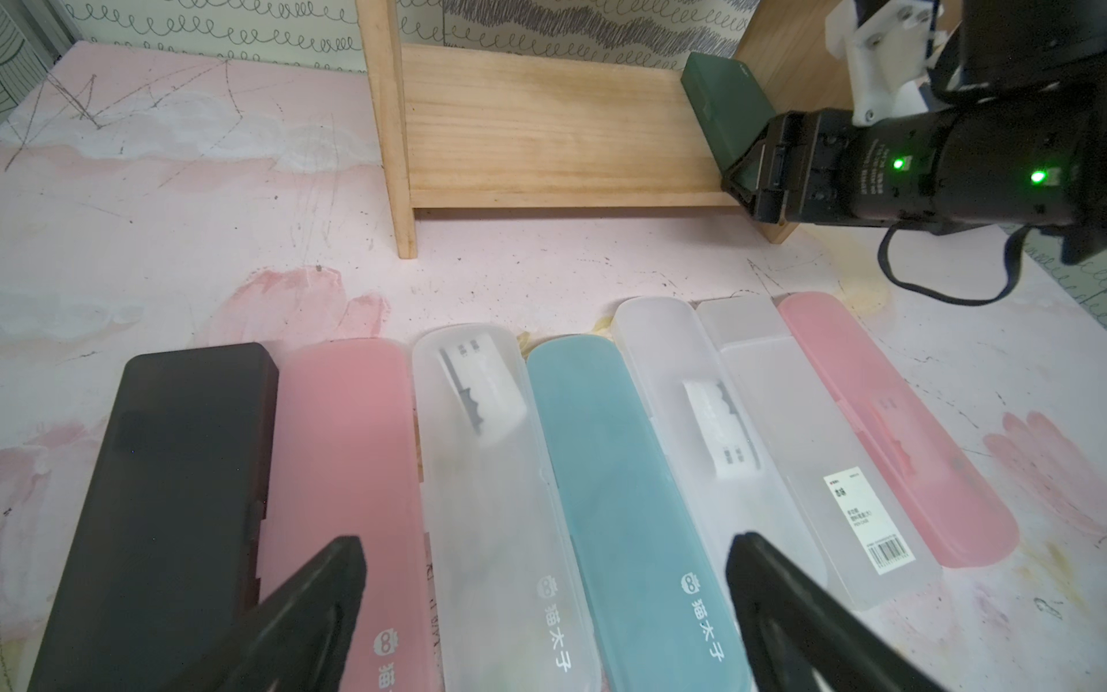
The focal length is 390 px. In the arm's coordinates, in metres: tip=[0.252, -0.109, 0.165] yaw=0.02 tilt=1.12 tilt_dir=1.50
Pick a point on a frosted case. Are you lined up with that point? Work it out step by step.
Frosted case: pixel (509, 592)
Going straight down, the gripper lands at: (504, 602)
Gap right in the image ≈ 0.002 m
Gap up in the image ≈ 0.004 m
Image right, in the arm's axes = (cos(yaw), sin(yaw)) = (cos(0.02), sin(0.02)) = (1.000, 0.020)
Image up, in the arm's axes = (-sin(yaw), cos(yaw)) = (-0.020, 1.000)
Move = gap right × image right + gap up × image up = 0.002 × (1.000, 0.020) + 0.004 × (-0.020, 1.000) = (0.002, 0.004) m
Goal = tip + move = (0.252, -0.109) + (0.002, 0.004) = (0.254, -0.105) m
Length of the move = √(0.002² + 0.004²) = 0.004 m
Lined up (within 0.02 m)? 0.004 < 0.02, so yes
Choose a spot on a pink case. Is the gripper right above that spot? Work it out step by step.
Pink case: pixel (959, 512)
Going straight down, the gripper lands at: (504, 602)
Gap right in the image ≈ 0.325 m
Gap up in the image ≈ 0.053 m
Image right, in the arm's axes = (cos(yaw), sin(yaw)) = (cos(0.02), sin(0.02)) = (1.000, 0.020)
Image up, in the arm's axes = (-sin(yaw), cos(yaw)) = (-0.020, 1.000)
Move = gap right × image right + gap up × image up = 0.325 × (1.000, 0.020) + 0.053 × (-0.020, 1.000) = (0.324, 0.059) m
Goal = tip + move = (0.252, -0.109) + (0.324, 0.059) = (0.576, -0.050) m
Length of the move = √(0.324² + 0.059²) = 0.329 m
Lined up (within 0.02 m)? 0.329 ≥ 0.02, so no
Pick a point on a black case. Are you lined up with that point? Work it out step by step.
Black case: pixel (159, 585)
Going straight down, the gripper lands at: (504, 602)
Gap right in the image ≈ -0.157 m
Gap up in the image ≈ 0.005 m
Image right, in the arm's axes = (cos(yaw), sin(yaw)) = (cos(0.02), sin(0.02)) = (1.000, 0.020)
Image up, in the arm's axes = (-sin(yaw), cos(yaw)) = (-0.020, 1.000)
Move = gap right × image right + gap up × image up = -0.157 × (1.000, 0.020) + 0.005 × (-0.020, 1.000) = (-0.157, 0.002) m
Goal = tip + move = (0.252, -0.109) + (-0.157, 0.002) = (0.095, -0.107) m
Length of the move = √((-0.157)² + 0.002²) = 0.157 m
Lined up (within 0.02 m)? 0.157 ≥ 0.02, so no
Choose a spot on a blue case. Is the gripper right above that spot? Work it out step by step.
Blue case: pixel (663, 618)
Going straight down, the gripper lands at: (504, 602)
Gap right in the image ≈ 0.085 m
Gap up in the image ≈ -0.006 m
Image right, in the arm's axes = (cos(yaw), sin(yaw)) = (cos(0.02), sin(0.02)) = (1.000, 0.020)
Image up, in the arm's axes = (-sin(yaw), cos(yaw)) = (-0.020, 1.000)
Move = gap right × image right + gap up × image up = 0.085 × (1.000, 0.020) + (-0.006) × (-0.020, 1.000) = (0.085, -0.004) m
Goal = tip + move = (0.252, -0.109) + (0.085, -0.004) = (0.337, -0.113) m
Length of the move = √(0.085² + (-0.004)²) = 0.085 m
Lined up (within 0.02 m)? 0.085 ≥ 0.02, so no
